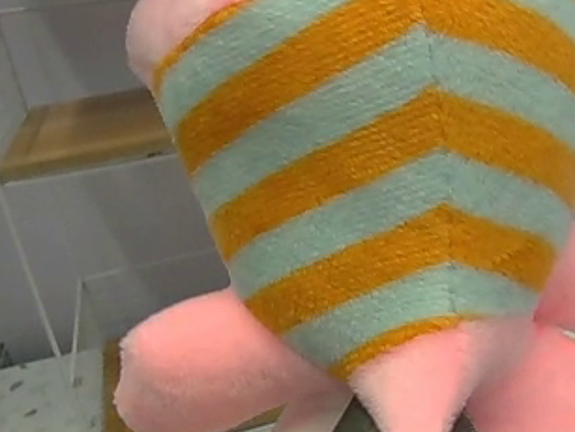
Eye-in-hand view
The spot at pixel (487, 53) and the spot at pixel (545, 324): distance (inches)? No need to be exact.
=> About 2 in
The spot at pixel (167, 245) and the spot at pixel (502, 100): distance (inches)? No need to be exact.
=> About 26 in
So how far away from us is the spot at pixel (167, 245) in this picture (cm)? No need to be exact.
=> About 77 cm
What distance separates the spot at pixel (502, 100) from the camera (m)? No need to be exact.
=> About 0.12 m
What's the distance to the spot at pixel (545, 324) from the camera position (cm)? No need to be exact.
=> About 14 cm
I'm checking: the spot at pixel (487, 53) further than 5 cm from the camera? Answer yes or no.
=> Yes
